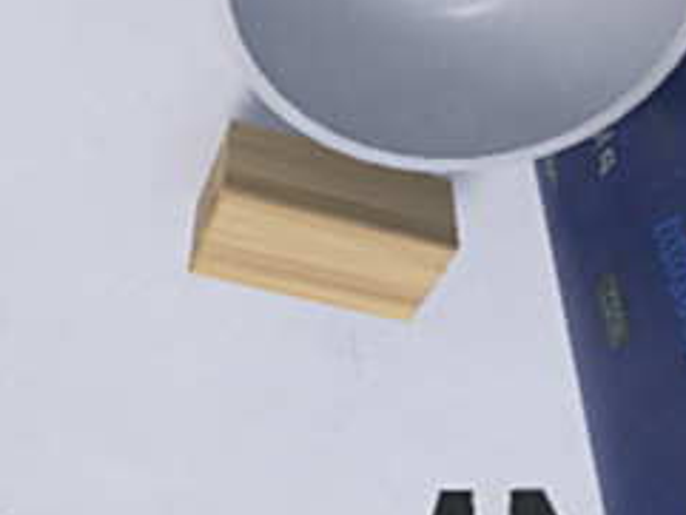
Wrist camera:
### The block @ (323, 226) nearer to the lens than the point at (496, 277)?
Options: No | Yes
Yes

### Tell me the distance between the camera and the point at (465, 41).
Options: 99 millimetres | 379 millimetres | 194 millimetres
194 millimetres

### which is nearer, the point at (212, 322) or the point at (434, 132)
Options: the point at (434, 132) | the point at (212, 322)
the point at (434, 132)

### distance from camera to the point at (246, 442)?
Options: 311 millimetres | 211 millimetres | 143 millimetres
311 millimetres

### How far does the point at (271, 7) lie from the point of view of this shot?
Options: 42 millimetres | 177 millimetres | 87 millimetres
177 millimetres

